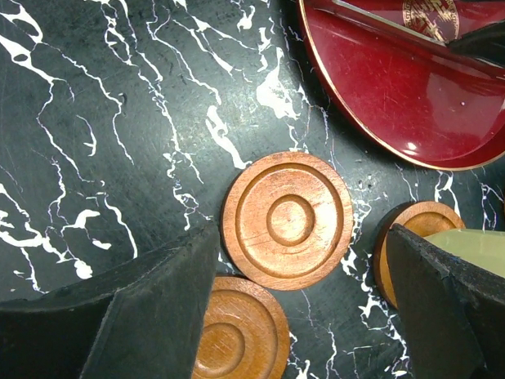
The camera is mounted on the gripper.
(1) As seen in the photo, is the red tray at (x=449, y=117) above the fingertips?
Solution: Yes.
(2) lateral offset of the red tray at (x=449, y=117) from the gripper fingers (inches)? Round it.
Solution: 6 inches right, more or less.
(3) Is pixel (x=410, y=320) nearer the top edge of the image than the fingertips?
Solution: No.
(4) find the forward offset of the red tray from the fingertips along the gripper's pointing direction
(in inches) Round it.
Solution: Around 8 inches forward.
